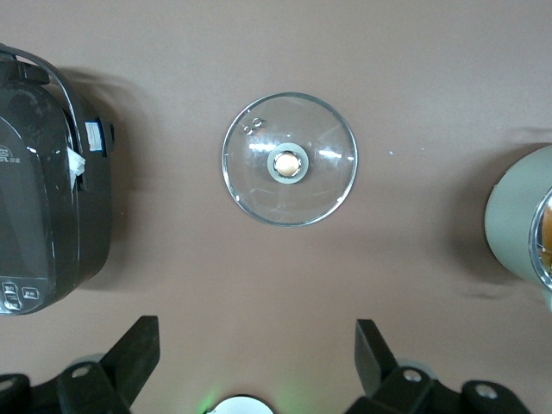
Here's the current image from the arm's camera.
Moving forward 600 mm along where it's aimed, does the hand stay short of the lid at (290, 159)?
No.
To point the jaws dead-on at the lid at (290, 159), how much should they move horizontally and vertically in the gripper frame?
28 mm to the right / 111 mm up.
